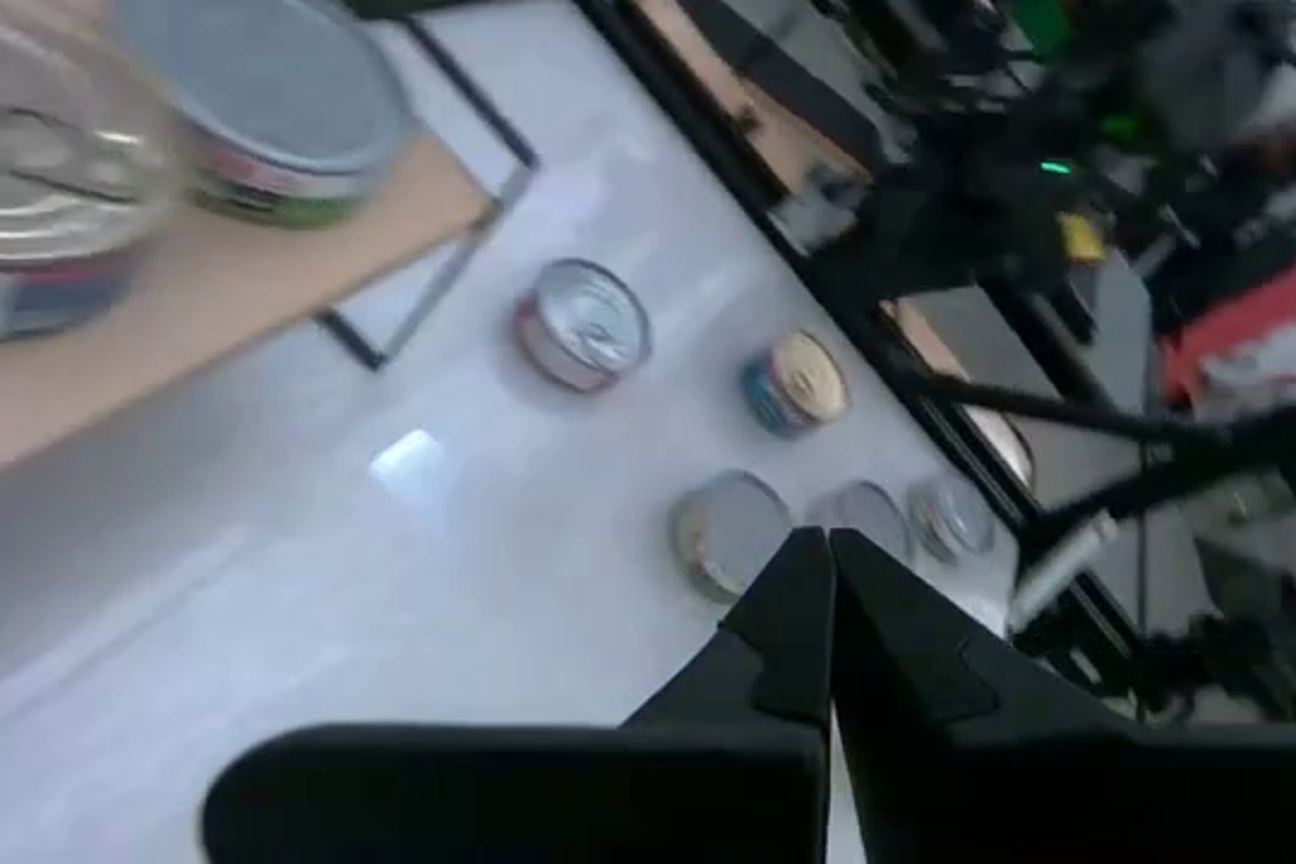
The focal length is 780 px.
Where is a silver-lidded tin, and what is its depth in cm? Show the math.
Position in the image: (949, 507)
Opposite edges: (939, 479), (965, 557)
Apparent size = √((965 − 939)² + (557 − 479)²) = 82 px
Real size ≈ 7.5 cm
Depth = focal length × real size / apparent size = 780 × 7.5 / 82 = 71.3 cm
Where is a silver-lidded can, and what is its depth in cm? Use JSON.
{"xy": [730, 519], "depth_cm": 51.8}
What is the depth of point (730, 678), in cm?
6.5
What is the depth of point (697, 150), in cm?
76.0
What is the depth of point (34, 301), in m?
0.189
